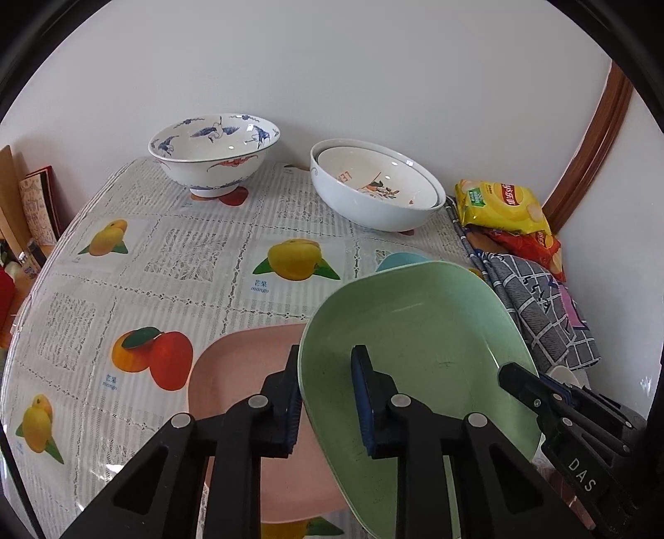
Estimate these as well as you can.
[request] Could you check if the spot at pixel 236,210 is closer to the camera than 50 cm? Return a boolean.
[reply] true
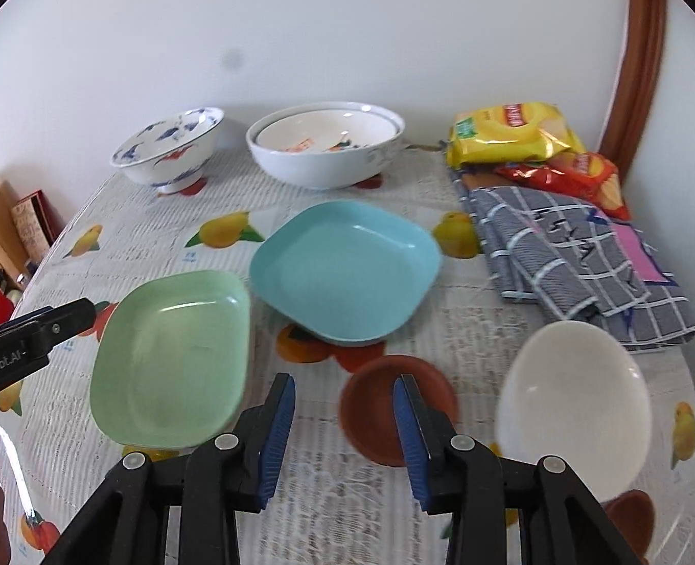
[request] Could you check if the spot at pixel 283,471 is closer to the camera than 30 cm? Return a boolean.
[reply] true
